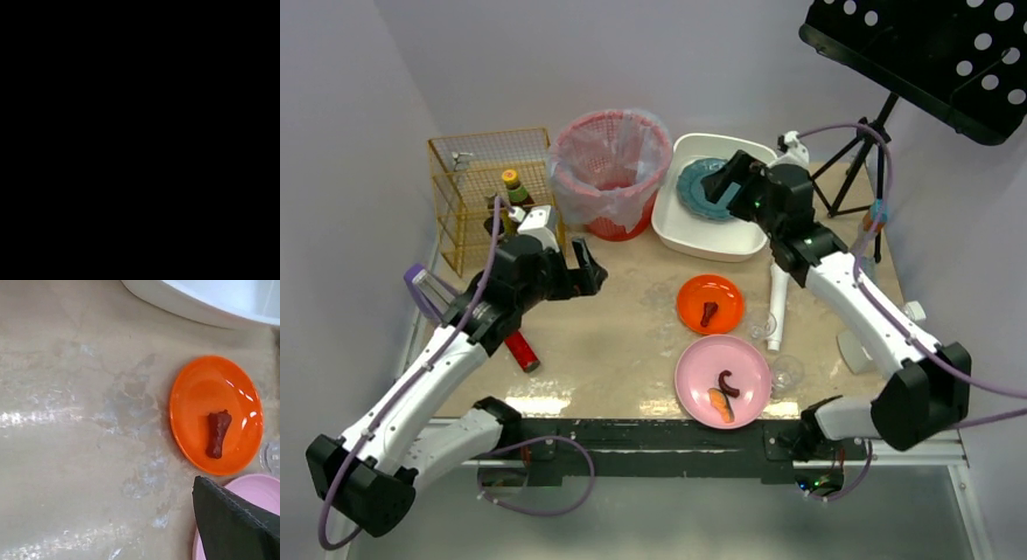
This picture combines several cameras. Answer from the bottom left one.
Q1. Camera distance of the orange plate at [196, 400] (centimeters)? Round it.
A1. In this image, the depth of the orange plate at [196, 400] is roughly 44cm.

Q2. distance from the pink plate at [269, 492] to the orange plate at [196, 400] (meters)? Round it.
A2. Measured point to point, the pink plate at [269, 492] and the orange plate at [196, 400] are 0.16m apart.

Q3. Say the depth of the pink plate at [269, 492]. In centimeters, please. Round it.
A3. Along the camera's viewing axis, the pink plate at [269, 492] is 47cm out.

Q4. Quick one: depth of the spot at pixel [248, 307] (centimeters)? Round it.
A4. The distance between the lens and the spot at pixel [248, 307] is 51cm.

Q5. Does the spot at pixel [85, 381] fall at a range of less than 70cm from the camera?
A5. yes

